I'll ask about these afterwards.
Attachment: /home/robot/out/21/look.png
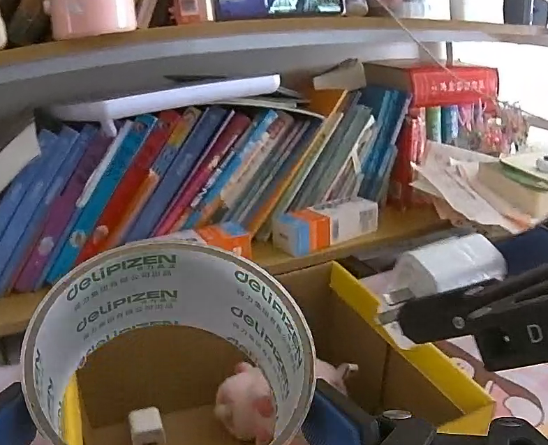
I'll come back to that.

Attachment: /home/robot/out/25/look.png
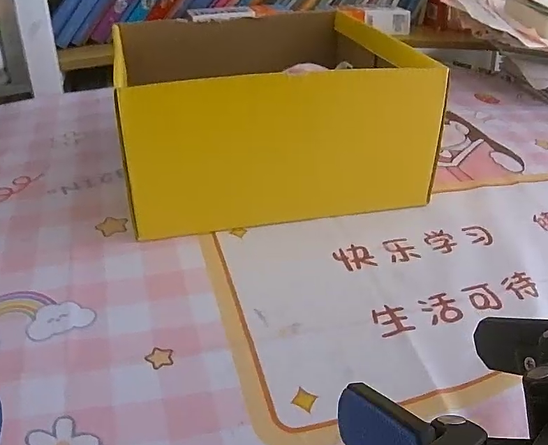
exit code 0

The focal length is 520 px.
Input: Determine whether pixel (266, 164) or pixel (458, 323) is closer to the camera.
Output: pixel (458, 323)
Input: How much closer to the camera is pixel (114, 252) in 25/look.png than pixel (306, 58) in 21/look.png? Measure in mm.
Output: 443
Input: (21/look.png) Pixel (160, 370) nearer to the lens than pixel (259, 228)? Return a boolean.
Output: true
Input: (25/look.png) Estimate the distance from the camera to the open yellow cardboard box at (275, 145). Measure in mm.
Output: 362
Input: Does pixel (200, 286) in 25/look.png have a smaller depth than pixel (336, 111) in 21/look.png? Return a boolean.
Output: true
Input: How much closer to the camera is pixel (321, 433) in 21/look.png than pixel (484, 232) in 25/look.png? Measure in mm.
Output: 276
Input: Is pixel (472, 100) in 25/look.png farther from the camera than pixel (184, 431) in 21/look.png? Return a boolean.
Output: true
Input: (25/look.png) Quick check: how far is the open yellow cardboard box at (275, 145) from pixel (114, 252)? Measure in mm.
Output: 137
